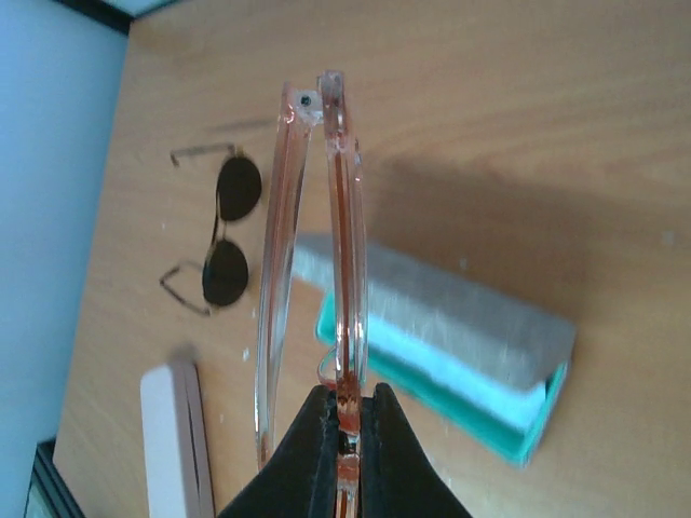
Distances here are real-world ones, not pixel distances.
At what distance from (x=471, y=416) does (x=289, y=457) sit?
0.662 ft

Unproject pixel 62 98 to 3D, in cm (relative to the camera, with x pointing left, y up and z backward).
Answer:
(44.0, 24.6, -64.9)

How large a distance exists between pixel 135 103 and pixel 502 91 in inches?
21.35

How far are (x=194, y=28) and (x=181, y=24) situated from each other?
0.04 m

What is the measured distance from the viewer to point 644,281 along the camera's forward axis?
0.656 ft

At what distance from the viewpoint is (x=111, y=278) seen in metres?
0.60

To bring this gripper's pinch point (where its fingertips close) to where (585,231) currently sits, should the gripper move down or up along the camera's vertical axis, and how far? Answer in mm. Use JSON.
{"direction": "up", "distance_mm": 46}

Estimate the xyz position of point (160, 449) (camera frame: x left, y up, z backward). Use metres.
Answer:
(0.180, -0.187, -0.408)

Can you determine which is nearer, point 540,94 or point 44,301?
point 540,94

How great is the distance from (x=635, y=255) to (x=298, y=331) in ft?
0.78

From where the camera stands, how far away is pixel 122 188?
60.2 centimetres

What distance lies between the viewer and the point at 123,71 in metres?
0.65

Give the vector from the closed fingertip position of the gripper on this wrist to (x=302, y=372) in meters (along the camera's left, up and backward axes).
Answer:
(0.035, -0.060, -0.243)

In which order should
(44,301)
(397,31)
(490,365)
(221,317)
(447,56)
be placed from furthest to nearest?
1. (44,301)
2. (221,317)
3. (397,31)
4. (447,56)
5. (490,365)

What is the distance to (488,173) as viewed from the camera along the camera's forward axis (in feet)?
0.84

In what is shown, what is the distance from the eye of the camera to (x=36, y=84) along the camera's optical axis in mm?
624

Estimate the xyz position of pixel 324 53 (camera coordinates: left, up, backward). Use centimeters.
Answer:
(1.8, 17.3, -35.8)

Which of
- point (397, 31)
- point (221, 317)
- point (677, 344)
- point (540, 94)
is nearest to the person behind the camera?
point (677, 344)

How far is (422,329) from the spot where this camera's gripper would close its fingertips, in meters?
0.09

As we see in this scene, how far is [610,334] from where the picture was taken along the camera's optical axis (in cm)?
20.7

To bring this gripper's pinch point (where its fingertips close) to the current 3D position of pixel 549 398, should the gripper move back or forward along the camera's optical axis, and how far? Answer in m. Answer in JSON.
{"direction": "forward", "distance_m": 0.112}

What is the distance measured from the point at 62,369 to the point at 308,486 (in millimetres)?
837

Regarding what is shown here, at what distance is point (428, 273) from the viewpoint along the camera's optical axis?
0.23 meters

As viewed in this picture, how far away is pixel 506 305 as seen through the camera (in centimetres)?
20.0

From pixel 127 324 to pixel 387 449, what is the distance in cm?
56.8

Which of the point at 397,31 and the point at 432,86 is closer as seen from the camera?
the point at 432,86

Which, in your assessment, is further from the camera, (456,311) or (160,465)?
(160,465)
